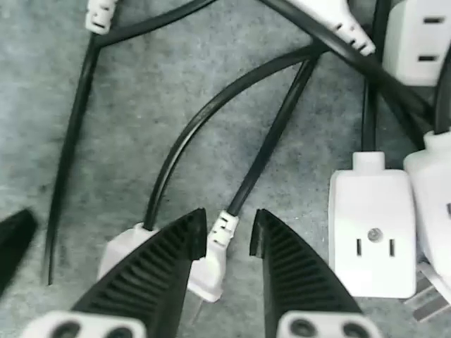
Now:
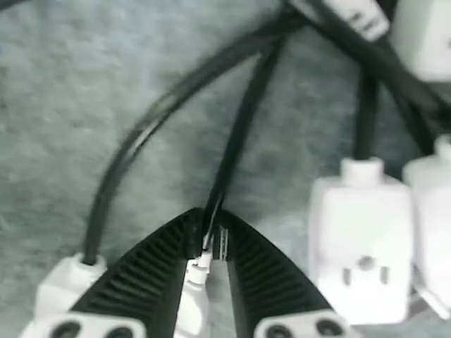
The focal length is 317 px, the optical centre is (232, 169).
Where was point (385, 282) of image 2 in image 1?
[393, 255]
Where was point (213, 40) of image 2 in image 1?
[257, 64]
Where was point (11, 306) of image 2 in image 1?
[78, 275]
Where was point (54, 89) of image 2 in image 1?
[146, 95]
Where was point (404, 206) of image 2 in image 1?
[403, 188]
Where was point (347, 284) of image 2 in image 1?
[359, 254]
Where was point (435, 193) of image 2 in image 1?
[427, 175]
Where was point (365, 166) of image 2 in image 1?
[370, 155]
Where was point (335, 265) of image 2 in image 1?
[346, 238]
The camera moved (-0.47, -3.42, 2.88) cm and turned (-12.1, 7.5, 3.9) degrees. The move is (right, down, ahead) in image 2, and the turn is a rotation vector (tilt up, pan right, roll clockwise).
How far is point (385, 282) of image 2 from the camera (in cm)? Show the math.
Match in image 1: (393, 255)
Lens distortion: small
Without the rotation = (393, 255) rotated by (12.1, -7.5, -3.9) degrees = (343, 175)
Parallax in y = 175 - 282 = -107 px
Pixels from centre = 175 - 169 = 6 px
Depth = (focal length * move down - pixels from centre * move ahead) / parallax = (317 * (-3.42) - 6 * 2.88) / (-107) = (-1084.14 - 17.28) / (-107) = -1101.42 / (-107) = 10.3 cm
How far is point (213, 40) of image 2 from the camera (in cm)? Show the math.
Match in image 1: (257, 64)
Lens distortion: small
Without the rotation = (257, 64) rotated by (12.1, -7.5, -3.9) degrees = (205, -17)
Parallax in y = -17 - 40 = -57 px
Pixels from centre = -17 - 169 = -186 px
Depth = (focal length * move down - pixels from centre * move ahead) / parallax = (317 * (-3.42) - (-186) * 2.88) / (-57) = (-1084.14 - (-535.68)) / (-57) = -548.46 / (-57) = 9.6 cm
